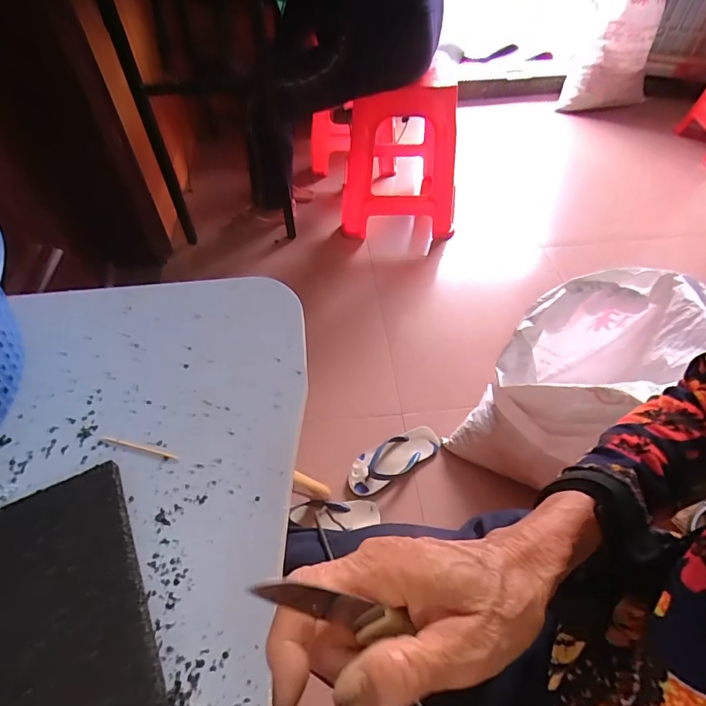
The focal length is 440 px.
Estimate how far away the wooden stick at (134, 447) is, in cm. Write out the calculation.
Edge pixels: (102, 437), (177, 457)
Real size ≈ 5.3 cm
Apparent size = √((177 - 102)² + (457 - 437)²) = 78 px
Depth = focal length · real size / apparent size = 440 · 5.3 / 78 = 29.9 cm
